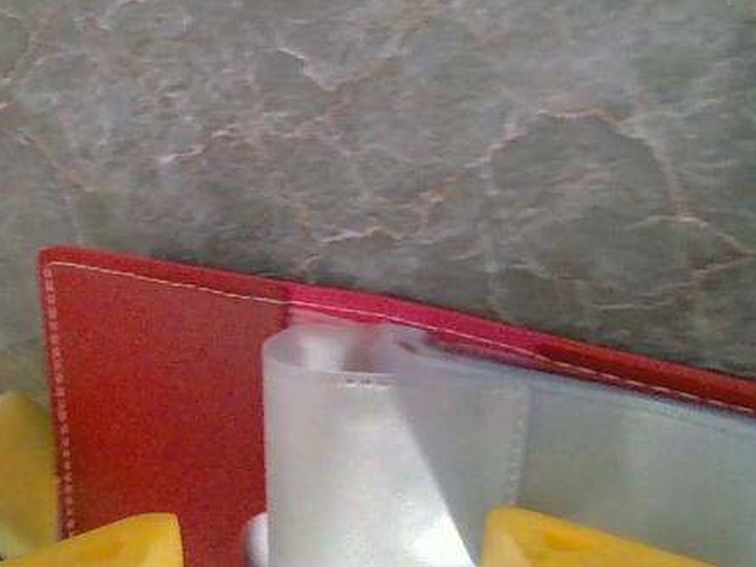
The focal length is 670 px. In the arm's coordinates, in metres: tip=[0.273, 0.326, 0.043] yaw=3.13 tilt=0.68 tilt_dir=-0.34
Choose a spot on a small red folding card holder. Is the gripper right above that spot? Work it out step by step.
Small red folding card holder: at (153, 340)
Spot straight below the gripper: (372, 504)
Offset right in the image ≈ -0.051 m
Offset up in the image ≈ 0.015 m
Image right, in the arm's axes = (cos(yaw), sin(yaw)) = (cos(3.13), sin(3.13)) = (-1.000, 0.012)
Image up, in the arm's axes = (-sin(yaw), cos(yaw)) = (-0.012, -1.000)
Move = offset right × image right + offset up × image up = -0.051 × (-1.000, 0.012) + 0.015 × (-0.012, -1.000) = (0.051, -0.016) m
Goal = tip + move = (0.273, 0.326) + (0.051, -0.016) = (0.324, 0.310) m
Length of the move = √(0.051² + (-0.016)²) = 0.053 m
Lined up (within 0.02 m)? 0.053 ≥ 0.02, so no
